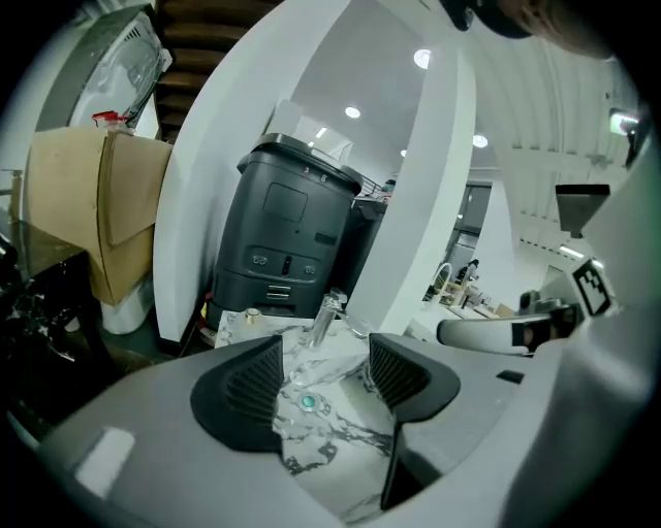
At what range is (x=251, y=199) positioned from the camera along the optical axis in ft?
1.754

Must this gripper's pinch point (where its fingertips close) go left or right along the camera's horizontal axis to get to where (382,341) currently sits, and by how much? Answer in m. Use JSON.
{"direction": "right", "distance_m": 0.022}

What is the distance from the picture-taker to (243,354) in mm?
63

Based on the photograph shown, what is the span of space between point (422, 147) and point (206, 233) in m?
1.140

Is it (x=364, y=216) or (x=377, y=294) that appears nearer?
(x=377, y=294)

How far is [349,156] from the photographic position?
5117 millimetres

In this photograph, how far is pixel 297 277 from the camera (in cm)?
71.3

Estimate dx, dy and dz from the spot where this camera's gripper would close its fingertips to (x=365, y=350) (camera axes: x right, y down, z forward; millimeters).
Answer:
(99, 217, 322)

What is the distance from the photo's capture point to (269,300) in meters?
0.680

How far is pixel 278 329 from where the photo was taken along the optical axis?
0.360m

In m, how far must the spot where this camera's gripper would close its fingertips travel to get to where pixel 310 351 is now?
0.308

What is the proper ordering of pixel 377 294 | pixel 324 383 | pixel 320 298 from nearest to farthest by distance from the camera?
pixel 324 383, pixel 377 294, pixel 320 298

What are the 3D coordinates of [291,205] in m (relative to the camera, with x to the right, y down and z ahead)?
(-0.152, -0.223, 0.592)

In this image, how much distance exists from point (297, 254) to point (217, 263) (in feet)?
1.201

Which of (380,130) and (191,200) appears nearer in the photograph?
(191,200)

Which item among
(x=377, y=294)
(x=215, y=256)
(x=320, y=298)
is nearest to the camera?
(x=377, y=294)

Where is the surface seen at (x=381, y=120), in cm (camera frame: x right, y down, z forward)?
(180.3, -494.6, 417.9)

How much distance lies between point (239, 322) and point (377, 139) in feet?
21.953

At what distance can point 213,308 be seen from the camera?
614 millimetres

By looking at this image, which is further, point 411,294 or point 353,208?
point 353,208

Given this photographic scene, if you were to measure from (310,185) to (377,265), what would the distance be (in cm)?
45.1

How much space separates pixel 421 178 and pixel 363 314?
0.642 meters

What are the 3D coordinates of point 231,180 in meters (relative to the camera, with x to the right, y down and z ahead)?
(-0.648, -0.535, 0.866)

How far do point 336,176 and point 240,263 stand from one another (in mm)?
547

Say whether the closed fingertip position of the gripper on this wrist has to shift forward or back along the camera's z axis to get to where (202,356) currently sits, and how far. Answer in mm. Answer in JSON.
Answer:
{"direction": "back", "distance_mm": 55}

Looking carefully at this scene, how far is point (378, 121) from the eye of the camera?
4228 millimetres

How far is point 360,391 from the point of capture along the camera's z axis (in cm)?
41.1
